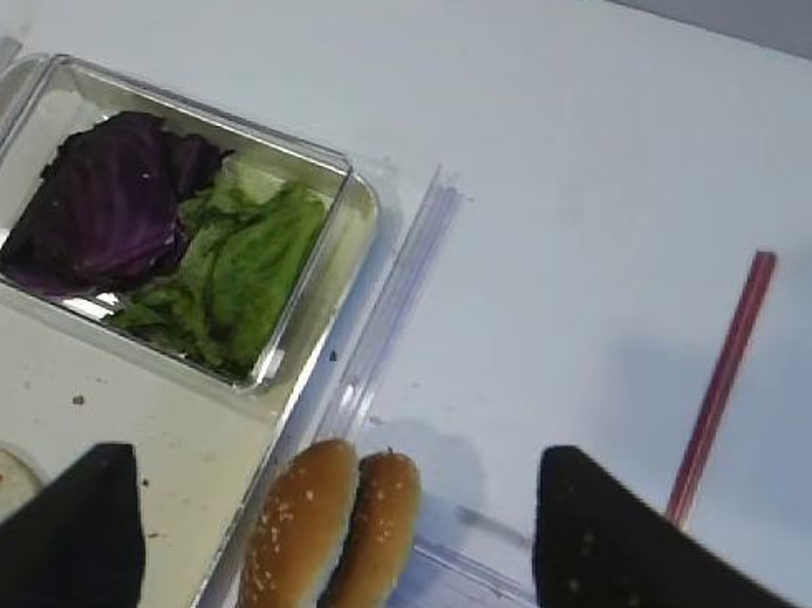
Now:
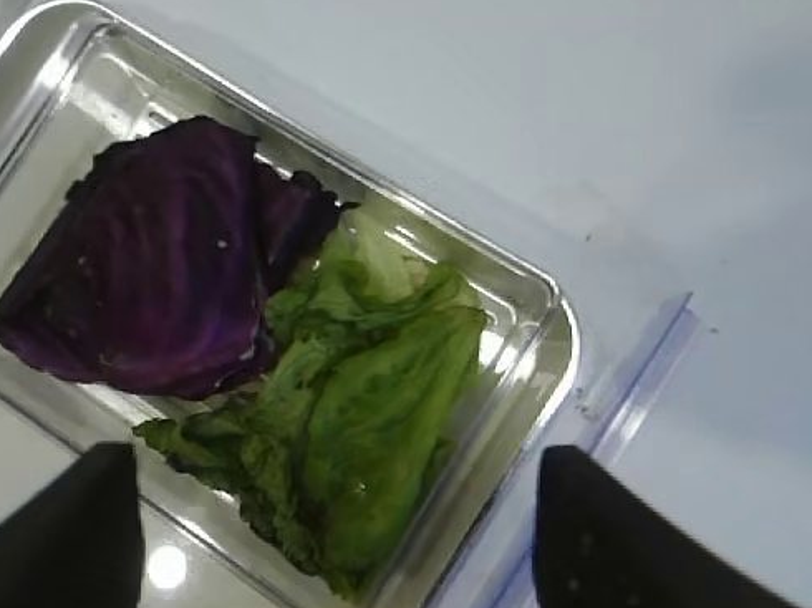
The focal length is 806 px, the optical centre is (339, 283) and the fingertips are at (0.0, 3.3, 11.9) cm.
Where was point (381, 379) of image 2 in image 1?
[256, 242]
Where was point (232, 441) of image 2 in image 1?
[166, 304]
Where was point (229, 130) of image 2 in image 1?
[145, 115]
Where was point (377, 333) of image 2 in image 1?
[252, 220]
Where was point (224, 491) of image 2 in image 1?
[166, 344]
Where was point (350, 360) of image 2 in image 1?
[235, 234]
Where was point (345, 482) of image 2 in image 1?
[242, 311]
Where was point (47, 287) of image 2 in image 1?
[33, 234]
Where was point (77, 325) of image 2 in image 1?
[56, 247]
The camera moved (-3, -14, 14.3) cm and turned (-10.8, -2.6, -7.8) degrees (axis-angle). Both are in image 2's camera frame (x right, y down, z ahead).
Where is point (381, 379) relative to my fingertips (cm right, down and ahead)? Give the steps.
Same point in image 1: (256, 242)
Lens distortion: small
With the camera's turn undone = (256, 242) rotated by (10.8, 2.6, 7.8) degrees = (308, 78)
Disparity in y = 78 − 379 = -301 px
Pixels from centre = 78 − 283 = -205 px
Depth = (focal length × move down − pixels from centre × move ahead) ÷ disparity = (806 × (-14) − (-205) × 14.3) ÷ (-301) = (-11284 − (-2931.5)) ÷ (-301) = -8352.5 ÷ (-301) = 27.7 cm
Right of the camera = (x − centre x) × depth ÷ focal length = (381 − 339) × 27.7 ÷ 806 = 1.4 cm
Down from the camera = (y − centre y) × depth ÷ focal length = (379 − 283) × 27.7 ÷ 806 = 3.3 cm
Offset = (right, down, depth) − fingertips = (1.4, 3.3, 27.7) − (0.0, 3.3, 11.9) = (1.4, 0.0, 15.8) cm
Between the fingers? no
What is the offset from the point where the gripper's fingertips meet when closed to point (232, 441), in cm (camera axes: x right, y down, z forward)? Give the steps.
Same point in image 1: (166, 304)
Lens distortion: small
With the camera's turn undone = (166, 304) rotated by (10.8, 2.6, 7.8) degrees = (211, 130)
Disparity in y = 130 − 441 = -311 px
Pixels from centre = 130 − 283 = -153 px
Depth = (focal length × move down − pixels from centre × move ahead) ÷ disparity = (806 × (-14) − (-153) × 14.3) ÷ (-311) = (-11284 − (-2187.9)) ÷ (-311) = -9096.1 ÷ (-311) = 29.2 cm
Right of the camera = (x − centre x) × depth ÷ focal length = (232 − 339) × 29.2 ÷ 806 = -3.9 cm
Down from the camera = (y − centre y) × depth ÷ focal length = (441 − 283) × 29.2 ÷ 806 = 5.7 cm
Offset = (right, down, depth) − fingertips = (-3.9, 5.7, 29.2) − (0.0, 3.3, 11.9) = (-3.9, 2.4, 17.3) cm
Between the fingers? no
